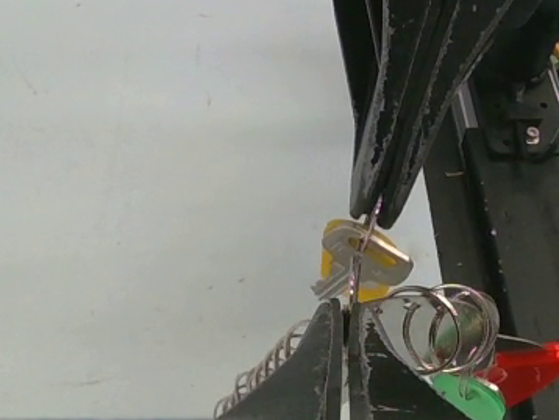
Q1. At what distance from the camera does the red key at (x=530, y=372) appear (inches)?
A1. Roughly 7.2 inches from the viewpoint.

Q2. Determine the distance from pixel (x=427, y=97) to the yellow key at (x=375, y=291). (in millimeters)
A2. Somewhere around 53 millimeters.

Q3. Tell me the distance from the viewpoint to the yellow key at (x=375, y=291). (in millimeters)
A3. Looks like 161 millimeters.

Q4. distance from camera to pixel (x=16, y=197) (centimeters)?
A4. About 45.1 centimeters.

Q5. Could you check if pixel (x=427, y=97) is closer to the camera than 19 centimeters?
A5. Yes.

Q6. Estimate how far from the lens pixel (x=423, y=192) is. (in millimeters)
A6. The camera is 448 millimeters from pixel (x=423, y=192).

